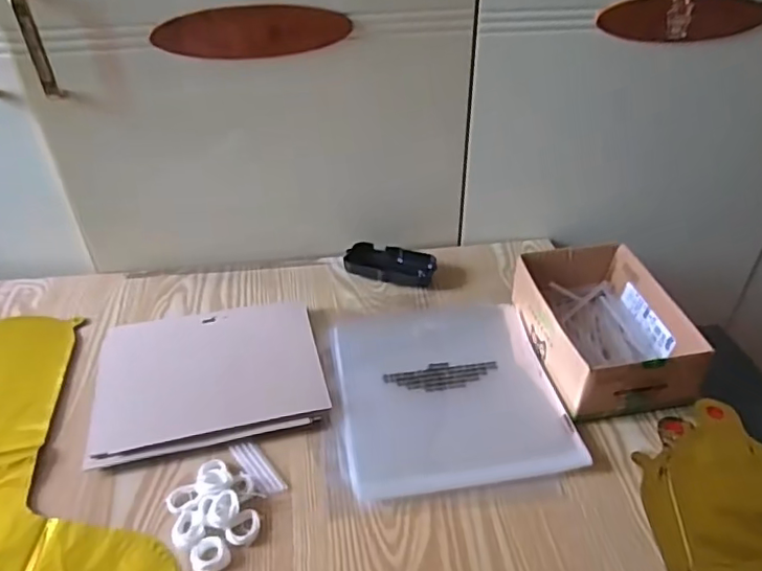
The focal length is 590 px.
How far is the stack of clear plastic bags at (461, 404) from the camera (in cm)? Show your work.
Edge pixels: (349, 481), (586, 446)
Real size: about 23.4 cm
Apparent size = sqrt((586 - 349)^2 + (481 - 446)^2) = 240 px
Depth = focal length * real size / apparent size = 590 * 23.4 / 240 = 57.5 cm
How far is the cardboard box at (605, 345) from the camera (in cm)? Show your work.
Edge pixels: (529, 337), (706, 338)
Real size: about 18.0 cm
Apparent size = sqrt((706 - 529)^2 + (338 - 337)^2) = 177 px
Depth = focal length * real size / apparent size = 590 * 18.0 / 177 = 60.0 cm
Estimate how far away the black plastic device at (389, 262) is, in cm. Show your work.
Edge pixels: (344, 254), (434, 274)
Real size: about 11.3 cm
Apparent size = sqrt((434 - 344)^2 + (274 - 254)^2) = 92 px
Depth = focal length * real size / apparent size = 590 * 11.3 / 92 = 72.5 cm
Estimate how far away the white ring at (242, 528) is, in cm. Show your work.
Edge pixels: (244, 509), (244, 547)
Real size: about 2.9 cm
Apparent size = 547 - 509 = 38 px
Depth = focal length * real size / apparent size = 590 * 2.9 / 38 = 45.0 cm
